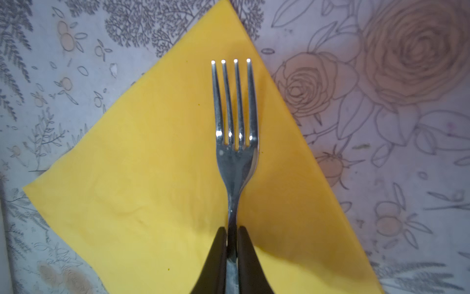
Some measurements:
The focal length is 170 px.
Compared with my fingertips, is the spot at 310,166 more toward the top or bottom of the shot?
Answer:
top
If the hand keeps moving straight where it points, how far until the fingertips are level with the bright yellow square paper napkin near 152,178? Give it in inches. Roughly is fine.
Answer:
1 in
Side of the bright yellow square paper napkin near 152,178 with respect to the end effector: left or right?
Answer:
left
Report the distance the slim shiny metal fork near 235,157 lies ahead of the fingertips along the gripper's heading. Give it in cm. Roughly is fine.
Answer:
1 cm
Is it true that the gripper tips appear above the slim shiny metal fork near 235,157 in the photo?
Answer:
no
